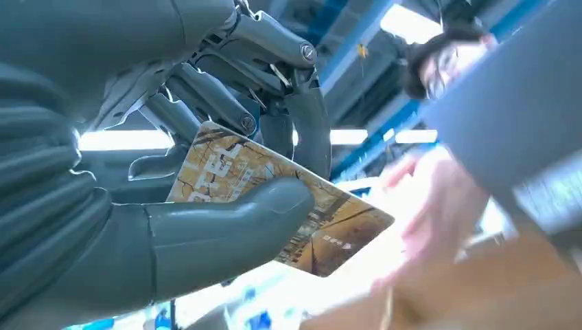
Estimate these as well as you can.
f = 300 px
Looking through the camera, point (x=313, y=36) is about 250.3 cm away.
